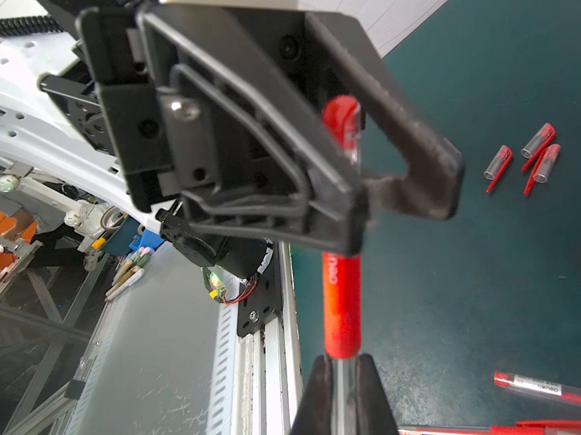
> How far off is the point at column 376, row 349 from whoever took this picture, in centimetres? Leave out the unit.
27.1
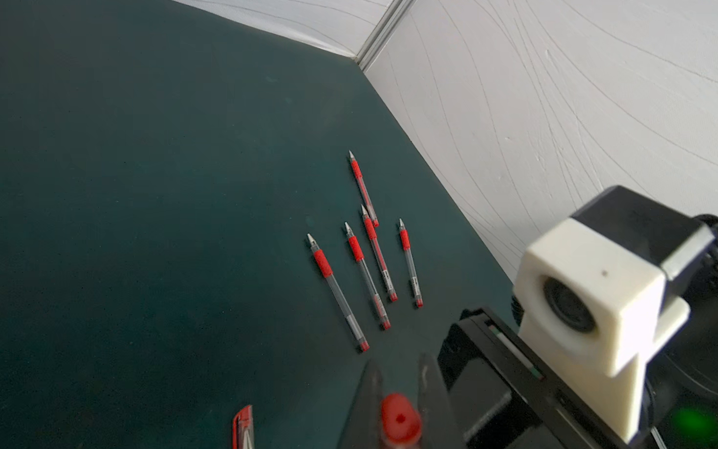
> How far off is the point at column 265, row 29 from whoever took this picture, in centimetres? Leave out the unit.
61.5
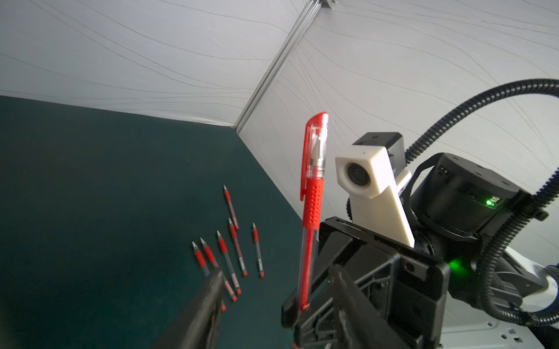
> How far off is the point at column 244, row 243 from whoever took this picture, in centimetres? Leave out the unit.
47.5
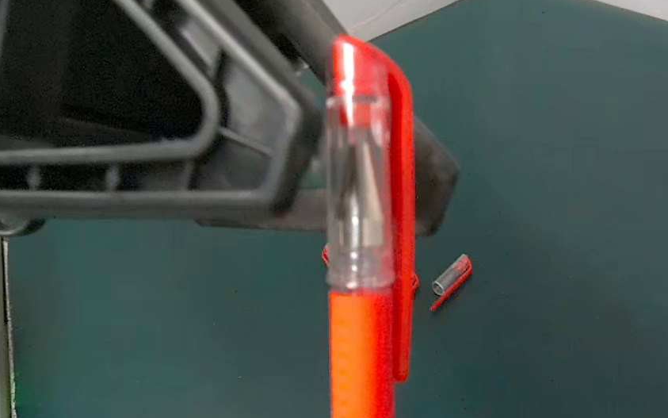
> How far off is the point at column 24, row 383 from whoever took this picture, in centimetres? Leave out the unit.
38.8
